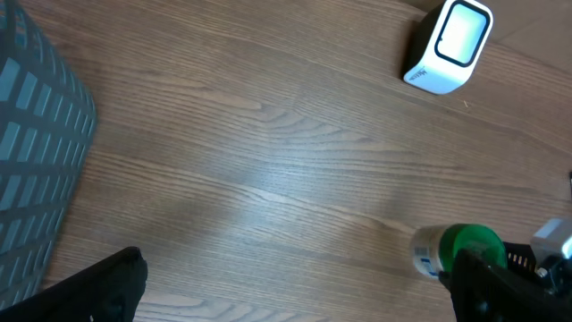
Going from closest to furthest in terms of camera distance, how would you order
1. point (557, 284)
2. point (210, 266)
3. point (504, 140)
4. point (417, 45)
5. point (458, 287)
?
1. point (458, 287)
2. point (557, 284)
3. point (210, 266)
4. point (417, 45)
5. point (504, 140)

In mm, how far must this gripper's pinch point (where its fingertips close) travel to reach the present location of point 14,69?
208

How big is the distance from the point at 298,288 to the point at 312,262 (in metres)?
0.041

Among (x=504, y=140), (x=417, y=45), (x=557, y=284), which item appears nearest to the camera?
(x=557, y=284)

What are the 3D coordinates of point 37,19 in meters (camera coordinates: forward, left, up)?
(0.367, 0.319, 0.182)

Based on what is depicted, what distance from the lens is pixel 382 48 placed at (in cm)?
48.7

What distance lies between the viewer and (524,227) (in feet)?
1.741

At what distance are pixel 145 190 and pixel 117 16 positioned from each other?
239 mm

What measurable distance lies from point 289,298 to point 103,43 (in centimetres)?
43.4

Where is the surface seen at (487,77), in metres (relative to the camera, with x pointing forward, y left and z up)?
(0.537, -0.373, 0.158)

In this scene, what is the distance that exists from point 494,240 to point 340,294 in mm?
226

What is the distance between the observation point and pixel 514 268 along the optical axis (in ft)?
0.991

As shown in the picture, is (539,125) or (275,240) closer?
(275,240)

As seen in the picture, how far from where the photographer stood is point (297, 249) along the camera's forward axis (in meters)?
0.424

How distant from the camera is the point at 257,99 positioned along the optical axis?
0.428 m

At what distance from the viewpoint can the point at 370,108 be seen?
0.472 meters

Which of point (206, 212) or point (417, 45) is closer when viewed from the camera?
point (206, 212)

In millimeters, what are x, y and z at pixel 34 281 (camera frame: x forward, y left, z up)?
(303, 267, -125)

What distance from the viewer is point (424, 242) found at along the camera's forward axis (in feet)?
1.115

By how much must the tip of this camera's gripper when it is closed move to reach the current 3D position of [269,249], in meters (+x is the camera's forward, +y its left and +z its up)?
(0.319, 0.025, -0.092)

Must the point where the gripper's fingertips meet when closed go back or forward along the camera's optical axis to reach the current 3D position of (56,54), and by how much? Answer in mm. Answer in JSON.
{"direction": "forward", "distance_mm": 152}

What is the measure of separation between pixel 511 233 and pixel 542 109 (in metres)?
0.255

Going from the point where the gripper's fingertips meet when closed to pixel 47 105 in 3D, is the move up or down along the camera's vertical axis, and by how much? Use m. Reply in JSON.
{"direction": "up", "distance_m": 0.078}

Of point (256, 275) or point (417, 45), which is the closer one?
point (256, 275)

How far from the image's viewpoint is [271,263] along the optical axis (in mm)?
413

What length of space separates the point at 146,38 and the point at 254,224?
29.9 centimetres

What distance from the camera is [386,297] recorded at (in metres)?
0.453
